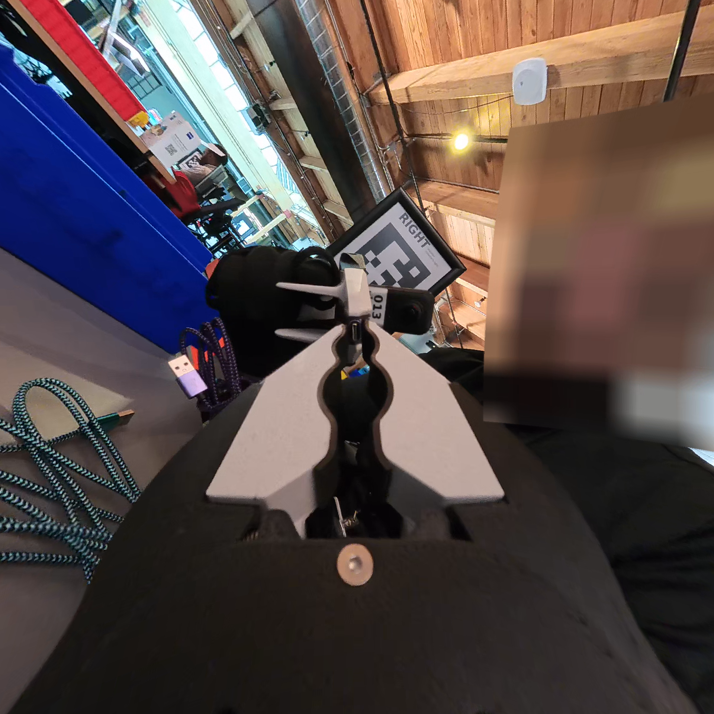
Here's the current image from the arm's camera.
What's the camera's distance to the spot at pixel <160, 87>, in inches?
Approximately 196.7 in.
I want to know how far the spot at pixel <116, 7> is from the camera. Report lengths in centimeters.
The depth is 212.5 cm.
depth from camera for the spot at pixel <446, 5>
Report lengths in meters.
2.580 m or so.
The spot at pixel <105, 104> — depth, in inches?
Roughly 47.4 in.
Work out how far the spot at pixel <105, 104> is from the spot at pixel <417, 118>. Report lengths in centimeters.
Straight line: 362.7 cm.
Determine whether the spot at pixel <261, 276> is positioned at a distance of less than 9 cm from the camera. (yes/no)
no
